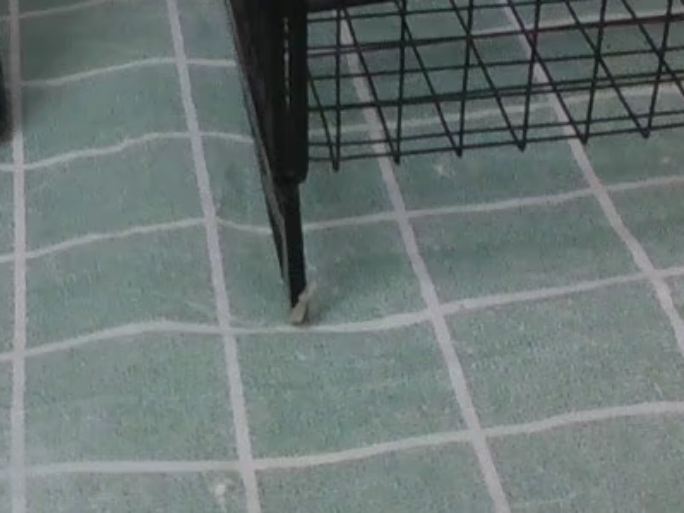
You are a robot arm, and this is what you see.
Relative to the surface at (x=331, y=378), the surface at (x=630, y=57) is further back by 0.096 m.
Relative to the surface at (x=234, y=364), the surface at (x=571, y=143) is further back by 0.063 m.
Relative to the surface at (x=451, y=476), the surface at (x=451, y=278) is further back by 0.048 m.
The distance from the camera to the surface at (x=316, y=393) is 0.324 m.
